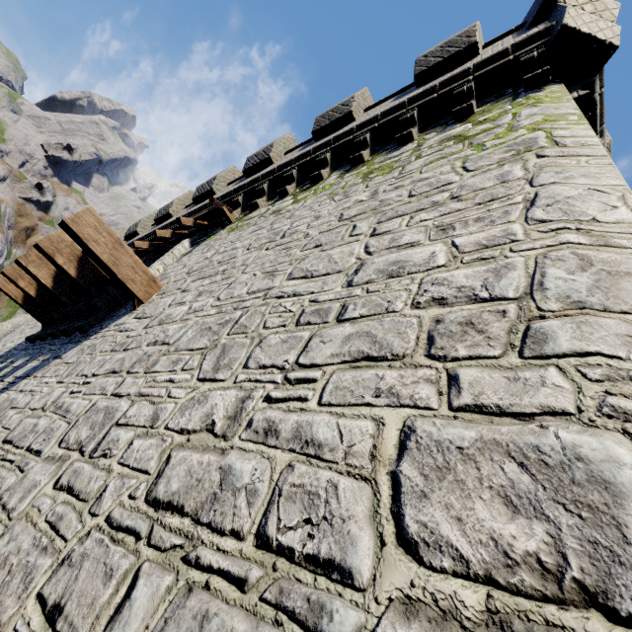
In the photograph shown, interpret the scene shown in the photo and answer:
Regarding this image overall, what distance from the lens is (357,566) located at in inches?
45.8

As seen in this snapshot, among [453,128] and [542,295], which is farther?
[453,128]

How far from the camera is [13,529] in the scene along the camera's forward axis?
2.37 meters

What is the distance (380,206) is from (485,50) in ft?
19.5

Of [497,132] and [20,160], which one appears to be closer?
[497,132]

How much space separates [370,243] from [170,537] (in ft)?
9.27

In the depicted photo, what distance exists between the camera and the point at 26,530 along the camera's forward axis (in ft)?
7.50

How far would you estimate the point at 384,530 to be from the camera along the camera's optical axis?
1.21 meters

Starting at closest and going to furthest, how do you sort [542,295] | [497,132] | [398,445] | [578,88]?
1. [398,445]
2. [542,295]
3. [497,132]
4. [578,88]

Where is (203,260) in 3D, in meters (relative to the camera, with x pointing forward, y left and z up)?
(6.43, 2.28, 1.14)

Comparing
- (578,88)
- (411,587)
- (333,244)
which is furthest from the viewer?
(578,88)

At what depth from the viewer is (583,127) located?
10.9 ft

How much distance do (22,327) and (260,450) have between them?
16502 mm

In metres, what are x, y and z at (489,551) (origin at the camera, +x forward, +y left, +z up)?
(1.02, -0.56, -0.76)

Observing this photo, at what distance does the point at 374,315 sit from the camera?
90.0 inches

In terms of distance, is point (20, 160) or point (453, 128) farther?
point (20, 160)

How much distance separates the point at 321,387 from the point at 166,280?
5.74 metres

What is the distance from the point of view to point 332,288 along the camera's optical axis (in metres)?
2.90

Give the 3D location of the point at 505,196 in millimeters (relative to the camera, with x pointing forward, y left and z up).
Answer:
(2705, -1619, 1027)

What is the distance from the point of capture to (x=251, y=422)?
6.68ft

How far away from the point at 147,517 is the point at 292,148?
10926 millimetres

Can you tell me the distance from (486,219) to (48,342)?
9.45m

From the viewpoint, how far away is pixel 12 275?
7.79 meters
